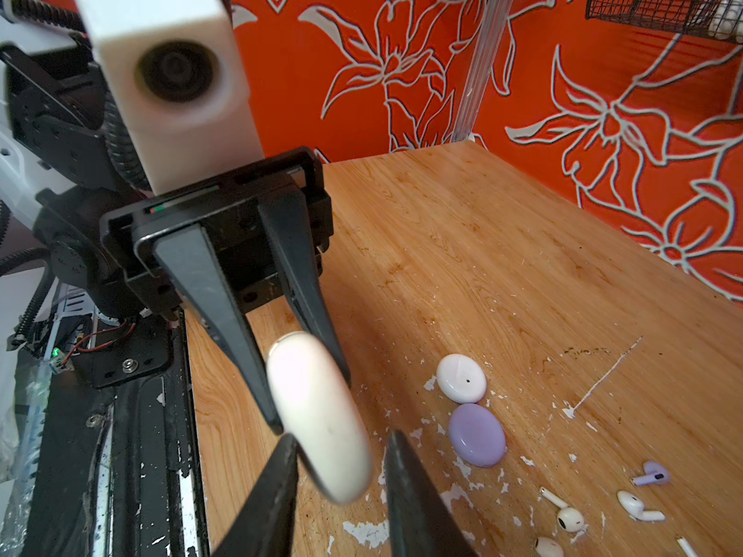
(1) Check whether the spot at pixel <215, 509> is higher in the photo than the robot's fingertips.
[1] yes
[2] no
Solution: [2] no
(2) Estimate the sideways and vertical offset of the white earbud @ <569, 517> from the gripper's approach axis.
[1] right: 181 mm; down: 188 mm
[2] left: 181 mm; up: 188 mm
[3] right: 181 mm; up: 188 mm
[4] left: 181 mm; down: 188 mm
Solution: [1] right: 181 mm; down: 188 mm
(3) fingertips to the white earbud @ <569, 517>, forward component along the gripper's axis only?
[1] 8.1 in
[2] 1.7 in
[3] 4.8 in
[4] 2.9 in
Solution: [4] 2.9 in
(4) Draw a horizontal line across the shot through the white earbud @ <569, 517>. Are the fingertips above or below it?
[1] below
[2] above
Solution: [2] above
